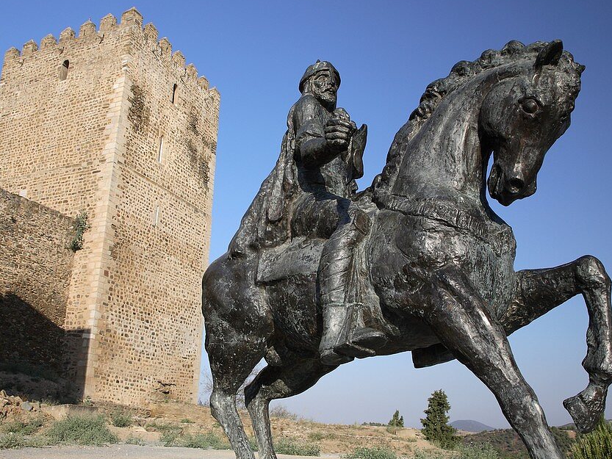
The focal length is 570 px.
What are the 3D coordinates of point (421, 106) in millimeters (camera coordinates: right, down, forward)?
(766, -817, 3879)

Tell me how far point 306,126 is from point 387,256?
49.0 inches

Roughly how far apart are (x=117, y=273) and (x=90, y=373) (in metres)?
3.74

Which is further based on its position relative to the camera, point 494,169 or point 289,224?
point 289,224

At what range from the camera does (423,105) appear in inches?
153

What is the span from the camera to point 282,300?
12.6 feet

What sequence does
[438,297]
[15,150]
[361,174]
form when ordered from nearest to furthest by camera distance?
[438,297], [361,174], [15,150]

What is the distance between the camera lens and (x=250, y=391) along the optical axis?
15.0 feet

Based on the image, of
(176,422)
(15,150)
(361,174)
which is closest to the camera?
(361,174)

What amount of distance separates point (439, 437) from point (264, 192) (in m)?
16.6

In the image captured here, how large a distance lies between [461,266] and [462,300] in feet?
0.70

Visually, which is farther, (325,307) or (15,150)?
(15,150)

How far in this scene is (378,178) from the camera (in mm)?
3769

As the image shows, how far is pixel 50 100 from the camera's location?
76.7 ft

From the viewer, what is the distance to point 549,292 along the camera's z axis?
10.7 feet

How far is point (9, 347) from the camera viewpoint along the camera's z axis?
18255 millimetres

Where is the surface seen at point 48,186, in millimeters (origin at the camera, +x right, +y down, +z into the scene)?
(-10118, -1679, 22092)

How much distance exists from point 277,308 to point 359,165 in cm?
112

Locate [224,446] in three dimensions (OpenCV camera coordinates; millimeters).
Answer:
(-1979, 5276, 13781)

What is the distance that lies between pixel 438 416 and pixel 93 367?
38.1 feet

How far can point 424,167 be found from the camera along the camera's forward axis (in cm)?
345

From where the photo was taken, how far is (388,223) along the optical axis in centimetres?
344

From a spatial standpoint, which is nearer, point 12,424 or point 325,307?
point 325,307
